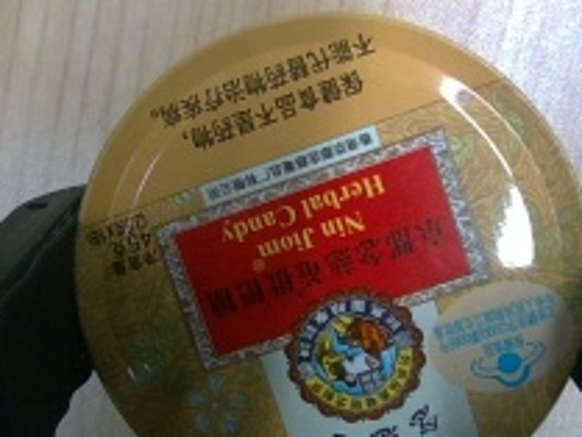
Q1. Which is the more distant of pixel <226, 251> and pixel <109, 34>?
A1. pixel <109, 34>

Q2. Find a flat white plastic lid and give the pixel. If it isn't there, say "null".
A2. null

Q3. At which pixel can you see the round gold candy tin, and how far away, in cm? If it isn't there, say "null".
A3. <335, 271>, 7.5 cm

